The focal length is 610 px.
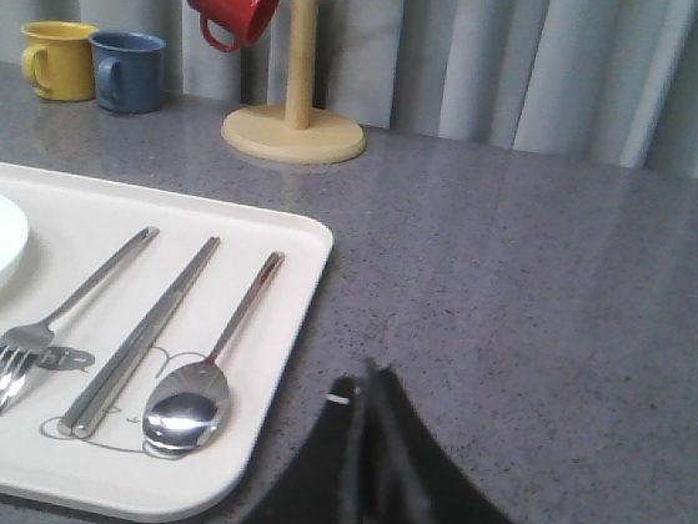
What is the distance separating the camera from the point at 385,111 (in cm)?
70.1

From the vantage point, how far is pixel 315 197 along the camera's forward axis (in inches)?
20.72

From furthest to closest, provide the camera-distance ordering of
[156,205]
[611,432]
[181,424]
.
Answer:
[156,205] > [611,432] > [181,424]

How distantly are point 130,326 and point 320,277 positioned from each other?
0.126 m

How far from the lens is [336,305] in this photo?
39.2cm

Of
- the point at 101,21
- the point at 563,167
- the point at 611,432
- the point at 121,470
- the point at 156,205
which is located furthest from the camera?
the point at 101,21

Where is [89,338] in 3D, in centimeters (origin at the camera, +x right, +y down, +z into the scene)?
(-14.0, 4.1, 33.7)

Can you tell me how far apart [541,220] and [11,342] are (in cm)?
41.3

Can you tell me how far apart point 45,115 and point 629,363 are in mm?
569

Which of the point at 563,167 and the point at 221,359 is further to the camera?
the point at 563,167

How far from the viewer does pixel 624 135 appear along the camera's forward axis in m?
0.681

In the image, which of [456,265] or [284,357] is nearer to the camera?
[284,357]

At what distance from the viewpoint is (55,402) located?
295mm

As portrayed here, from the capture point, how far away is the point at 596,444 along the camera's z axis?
1.021ft

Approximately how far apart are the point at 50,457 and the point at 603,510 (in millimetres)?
243

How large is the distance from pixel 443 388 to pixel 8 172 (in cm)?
37.1

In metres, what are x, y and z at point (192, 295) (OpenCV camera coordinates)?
(-0.097, 0.020, 0.383)

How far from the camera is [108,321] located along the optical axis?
351mm

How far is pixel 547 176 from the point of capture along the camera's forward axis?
0.635 m

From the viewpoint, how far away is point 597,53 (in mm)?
639

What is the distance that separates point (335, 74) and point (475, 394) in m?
0.469

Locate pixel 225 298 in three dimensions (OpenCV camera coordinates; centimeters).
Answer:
(-7.7, 2.3, 38.2)

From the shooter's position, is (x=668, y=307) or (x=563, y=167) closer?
(x=668, y=307)
